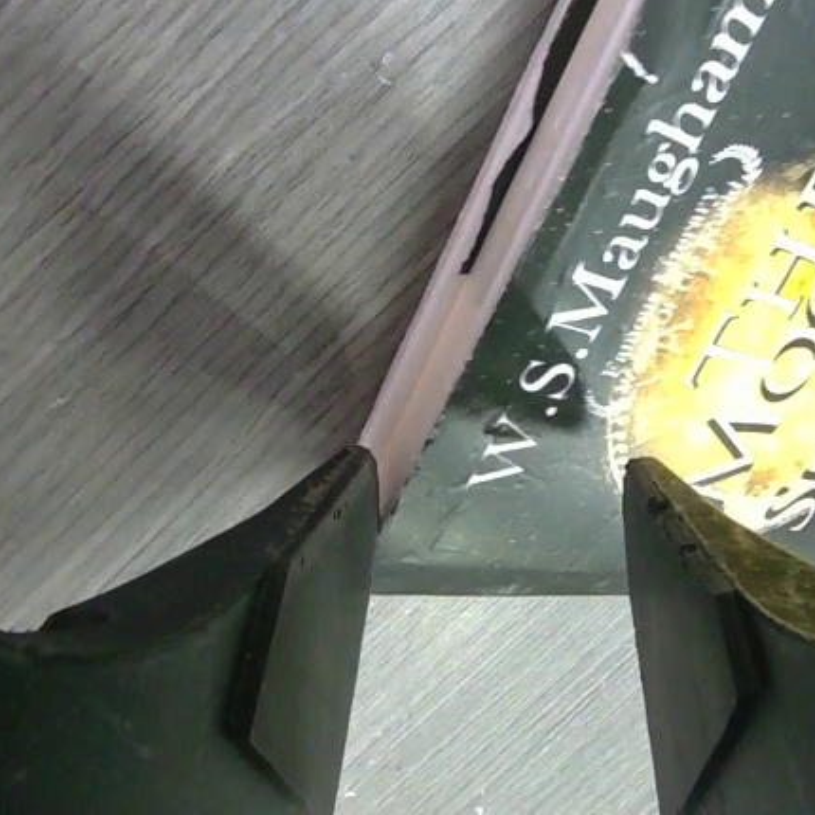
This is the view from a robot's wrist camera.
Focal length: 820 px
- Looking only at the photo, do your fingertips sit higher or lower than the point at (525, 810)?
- Higher.
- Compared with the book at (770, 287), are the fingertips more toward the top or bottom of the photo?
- Bottom.
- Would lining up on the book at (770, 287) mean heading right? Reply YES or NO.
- YES.
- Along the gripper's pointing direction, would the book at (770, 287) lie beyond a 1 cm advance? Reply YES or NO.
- YES.
